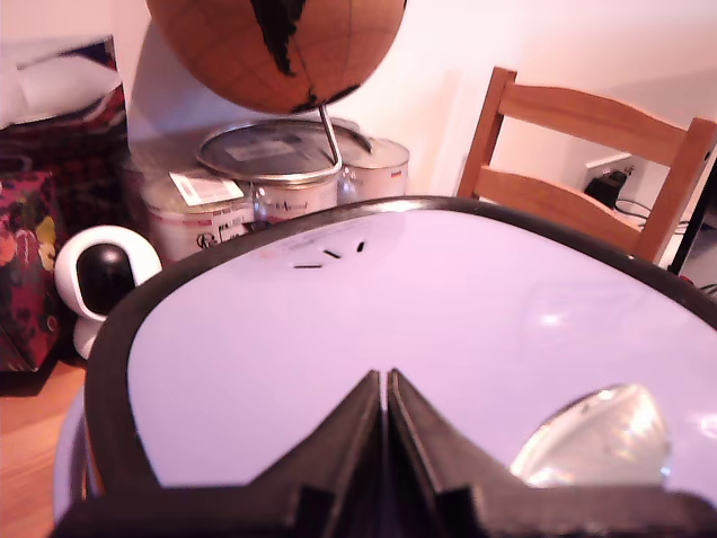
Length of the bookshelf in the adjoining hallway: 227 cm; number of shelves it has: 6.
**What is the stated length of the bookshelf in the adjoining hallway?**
227 cm

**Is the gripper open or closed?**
Almost fully closed

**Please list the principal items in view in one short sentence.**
The view includes a globe, several cans, a glass lid, a white device with a round black face, a floral-patterned item, a wooden chair, a pale surface with a dark rim, and a shiny silver object.

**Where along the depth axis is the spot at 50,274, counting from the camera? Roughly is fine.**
18 in

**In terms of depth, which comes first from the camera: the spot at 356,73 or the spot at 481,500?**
the spot at 481,500

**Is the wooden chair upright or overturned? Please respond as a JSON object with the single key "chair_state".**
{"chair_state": "upright"}

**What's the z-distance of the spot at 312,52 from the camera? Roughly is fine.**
18 in

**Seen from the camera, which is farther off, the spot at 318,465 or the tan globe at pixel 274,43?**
the tan globe at pixel 274,43

